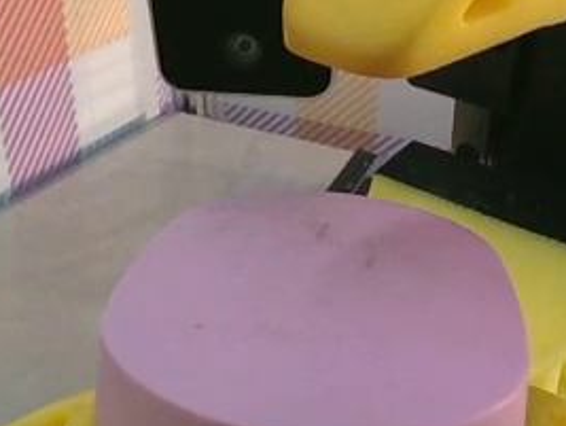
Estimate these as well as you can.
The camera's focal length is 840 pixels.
Of the spot at pixel (117, 418) and the spot at pixel (531, 109), the shallower in depth is the spot at pixel (117, 418).
The picture puts the spot at pixel (255, 352) at a depth of 7 cm.
From where the picture was taken, the spot at pixel (134, 168) is about 72 cm away.
The estimated distance from the spot at pixel (117, 418) to the spot at pixel (134, 168) is 66 cm.
